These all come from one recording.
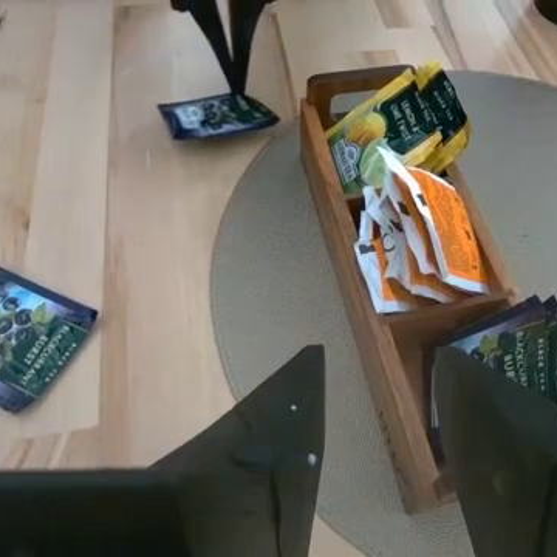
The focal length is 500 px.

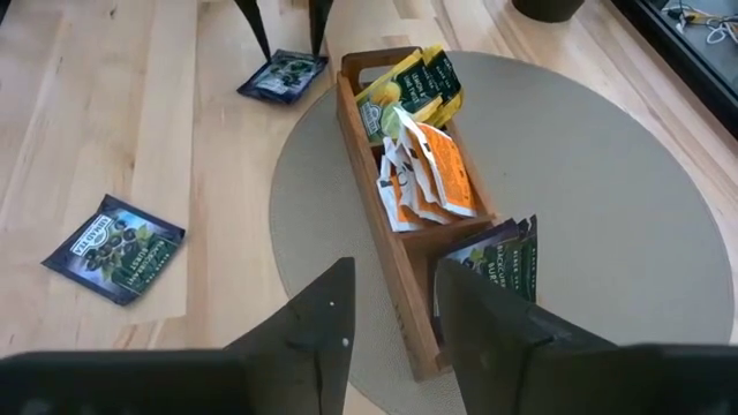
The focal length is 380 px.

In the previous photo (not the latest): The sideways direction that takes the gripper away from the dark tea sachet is right.
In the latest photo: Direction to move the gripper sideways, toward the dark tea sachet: left.
